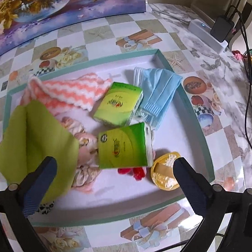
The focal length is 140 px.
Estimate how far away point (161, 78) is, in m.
0.198
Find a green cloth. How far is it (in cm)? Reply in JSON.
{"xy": [36, 138], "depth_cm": 15.1}
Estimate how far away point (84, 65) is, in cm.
22.5
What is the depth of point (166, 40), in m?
0.274
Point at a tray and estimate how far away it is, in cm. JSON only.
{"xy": [181, 123], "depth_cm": 20.2}
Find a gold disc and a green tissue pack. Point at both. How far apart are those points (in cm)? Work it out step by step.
Gold disc: pixel (166, 172), depth: about 16.3 cm
Green tissue pack: pixel (125, 145), depth: about 15.1 cm
Difference across the image: about 6.9 cm
Depth difference = 16.3 - 15.1 = 1.2 cm
Straight-line distance = sqrt(difference across the image^2 + depth difference^2) = sqrt(6.9^2 + 1.2^2) = 7.0 cm
